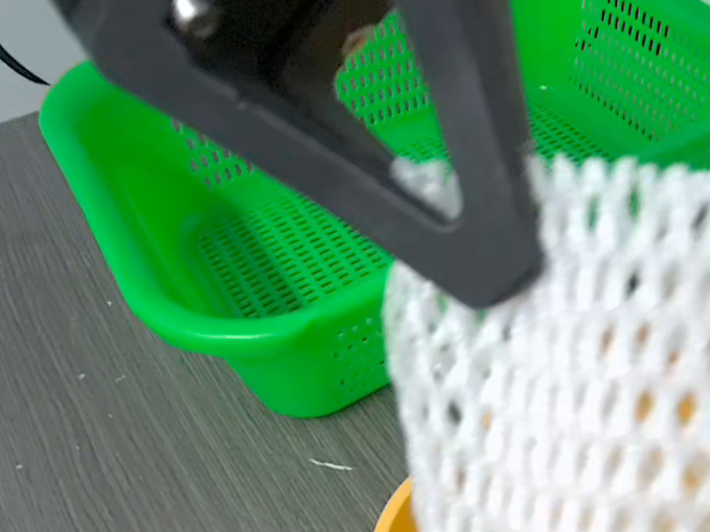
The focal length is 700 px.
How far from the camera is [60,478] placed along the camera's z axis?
39.4cm

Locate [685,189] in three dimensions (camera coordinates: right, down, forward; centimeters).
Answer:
(4.9, -1.1, 10.1)

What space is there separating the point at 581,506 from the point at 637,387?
2.2 cm

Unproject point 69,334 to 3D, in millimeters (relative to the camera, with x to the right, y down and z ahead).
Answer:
(-161, 44, 475)

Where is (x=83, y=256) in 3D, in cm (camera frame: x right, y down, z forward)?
(-16.7, 0.1, 53.0)

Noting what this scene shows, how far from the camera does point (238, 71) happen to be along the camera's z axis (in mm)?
132

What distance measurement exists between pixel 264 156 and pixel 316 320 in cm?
17.3

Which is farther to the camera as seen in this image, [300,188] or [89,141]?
[89,141]

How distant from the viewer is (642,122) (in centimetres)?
49.6

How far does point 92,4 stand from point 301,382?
0.764 ft

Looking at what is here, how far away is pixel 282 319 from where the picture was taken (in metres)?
0.301

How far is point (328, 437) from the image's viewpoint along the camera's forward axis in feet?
1.239

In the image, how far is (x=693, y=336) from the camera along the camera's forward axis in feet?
0.318

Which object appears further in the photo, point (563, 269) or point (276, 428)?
point (276, 428)

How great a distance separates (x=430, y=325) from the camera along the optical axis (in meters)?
0.125

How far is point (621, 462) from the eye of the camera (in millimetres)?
105

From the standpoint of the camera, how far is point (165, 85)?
0.428ft

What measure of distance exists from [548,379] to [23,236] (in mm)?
506

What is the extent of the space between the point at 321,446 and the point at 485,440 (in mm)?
264

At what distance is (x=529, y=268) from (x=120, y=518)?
31.3 cm

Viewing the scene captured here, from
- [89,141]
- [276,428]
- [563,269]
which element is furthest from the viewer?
[89,141]

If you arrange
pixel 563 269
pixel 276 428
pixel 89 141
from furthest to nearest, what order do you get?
pixel 89 141
pixel 276 428
pixel 563 269

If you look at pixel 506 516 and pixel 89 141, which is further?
pixel 89 141
